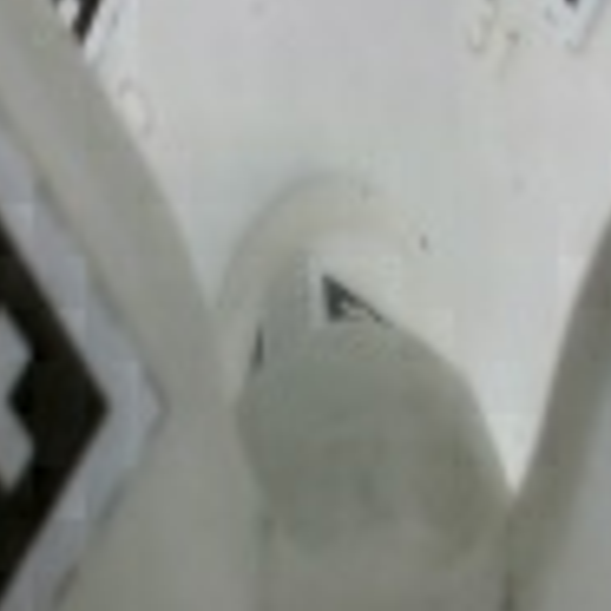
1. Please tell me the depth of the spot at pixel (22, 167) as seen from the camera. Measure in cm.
6.1 centimeters
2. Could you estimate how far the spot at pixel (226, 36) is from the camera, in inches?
6.5 inches
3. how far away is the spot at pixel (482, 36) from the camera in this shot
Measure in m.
0.173 meters
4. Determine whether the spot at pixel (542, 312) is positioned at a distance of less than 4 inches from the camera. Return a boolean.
False
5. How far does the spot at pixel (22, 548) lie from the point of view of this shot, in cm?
6.4 centimeters
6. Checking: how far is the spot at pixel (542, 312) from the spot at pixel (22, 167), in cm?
12.2 centimeters
